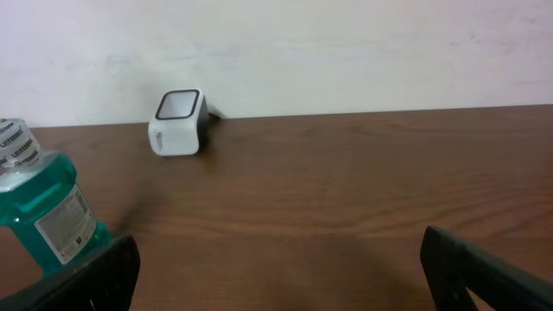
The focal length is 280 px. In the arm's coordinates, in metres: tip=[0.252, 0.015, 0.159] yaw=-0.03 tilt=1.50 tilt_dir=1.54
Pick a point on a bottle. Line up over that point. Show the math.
Bottle: at (59, 210)
Spot straight below the gripper: below the image
Gap right in the image ≈ -0.203 m
Gap up in the image ≈ 0.130 m
Image right, in the arm's axes = (cos(yaw), sin(yaw)) = (cos(-0.03), sin(-0.03)) = (1.000, -0.030)
Image up, in the arm's axes = (-sin(yaw), cos(yaw)) = (0.030, 1.000)
Move = gap right × image right + gap up × image up = -0.203 × (1.000, -0.030) + 0.130 × (0.030, 1.000) = (-0.199, 0.136) m
Target = tip + move = (0.252, 0.015) + (-0.199, 0.136) = (0.053, 0.151) m
Distance to move = √((-0.199)² + 0.136²) = 0.241 m
Already lined up (within 0.02 m)? 0.241 ≥ 0.02, so no
